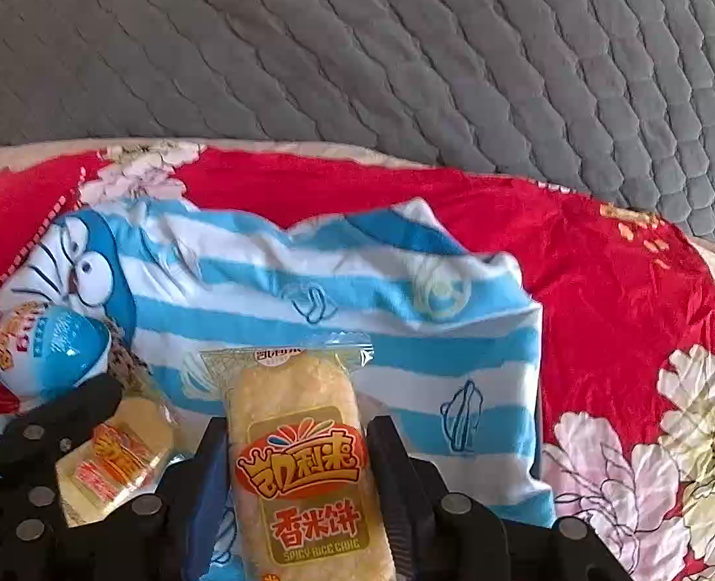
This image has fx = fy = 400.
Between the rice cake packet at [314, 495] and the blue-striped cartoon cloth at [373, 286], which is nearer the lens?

rice cake packet

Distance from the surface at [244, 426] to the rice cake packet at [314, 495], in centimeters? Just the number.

2.7

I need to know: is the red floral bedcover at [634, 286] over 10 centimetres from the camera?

yes

